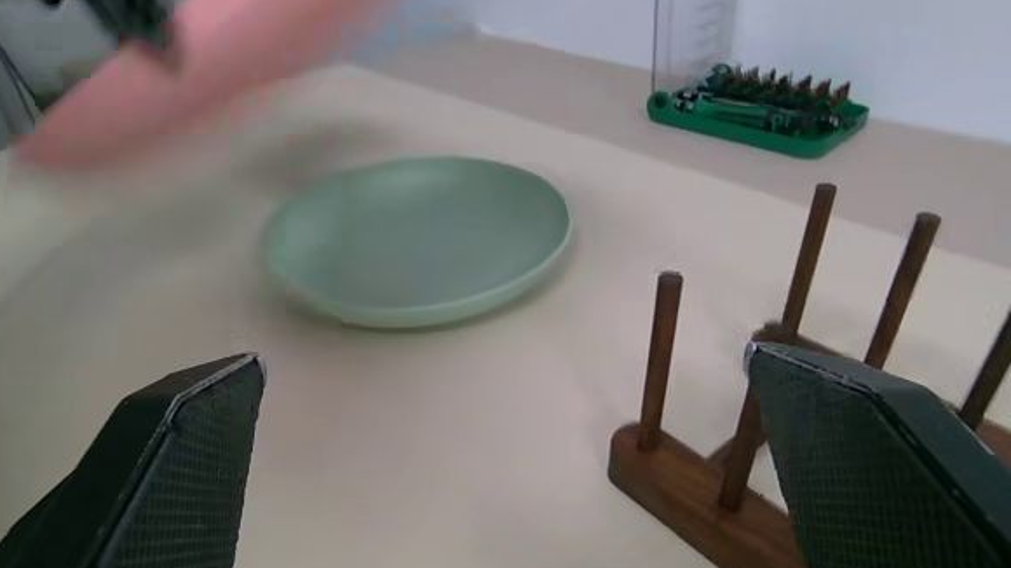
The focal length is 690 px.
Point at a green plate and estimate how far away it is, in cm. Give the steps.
Position in the image: (420, 236)
Edges: (260, 243), (570, 243)
Size in the image = 570 - 260 = 310 px
True size ≈ 18.5 cm
Depth = focal length × true size / size in the image = 690 × 18.5 / 310 = 41.2 cm
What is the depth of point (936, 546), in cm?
6.3
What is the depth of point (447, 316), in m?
0.36
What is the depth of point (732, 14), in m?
0.64
